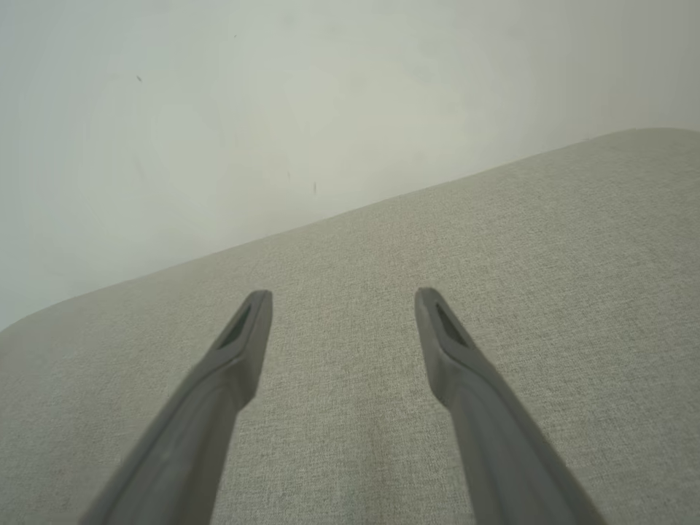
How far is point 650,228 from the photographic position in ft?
0.813

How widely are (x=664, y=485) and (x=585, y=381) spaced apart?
2.11 inches

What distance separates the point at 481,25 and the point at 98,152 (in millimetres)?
626

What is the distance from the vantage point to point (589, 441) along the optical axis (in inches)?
6.01

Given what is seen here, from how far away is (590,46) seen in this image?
50.3cm

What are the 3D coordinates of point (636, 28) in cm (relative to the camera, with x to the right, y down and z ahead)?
(39.4, -32.2, 48.8)

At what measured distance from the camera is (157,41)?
0.534 meters

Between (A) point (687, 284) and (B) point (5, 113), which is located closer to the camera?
(A) point (687, 284)

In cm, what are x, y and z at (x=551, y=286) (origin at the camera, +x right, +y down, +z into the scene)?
(13.3, 1.6, 23.1)

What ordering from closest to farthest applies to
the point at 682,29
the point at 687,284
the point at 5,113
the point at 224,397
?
the point at 224,397
the point at 687,284
the point at 682,29
the point at 5,113

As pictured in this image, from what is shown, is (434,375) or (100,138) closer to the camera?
(434,375)

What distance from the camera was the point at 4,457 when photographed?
0.891 ft

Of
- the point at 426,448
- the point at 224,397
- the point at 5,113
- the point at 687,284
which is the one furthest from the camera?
the point at 5,113

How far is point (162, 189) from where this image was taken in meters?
0.639

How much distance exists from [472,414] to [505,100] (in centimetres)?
58.4

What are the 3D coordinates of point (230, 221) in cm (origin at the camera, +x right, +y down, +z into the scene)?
(-21.6, -7.4, 66.1)

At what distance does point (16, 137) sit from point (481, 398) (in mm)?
834

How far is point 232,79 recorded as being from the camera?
1.816 ft

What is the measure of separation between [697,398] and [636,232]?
5.37 inches

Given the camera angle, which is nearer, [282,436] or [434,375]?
[434,375]

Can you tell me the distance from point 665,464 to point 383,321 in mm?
164

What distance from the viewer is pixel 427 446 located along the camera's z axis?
0.571 feet

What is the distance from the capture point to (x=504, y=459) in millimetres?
59
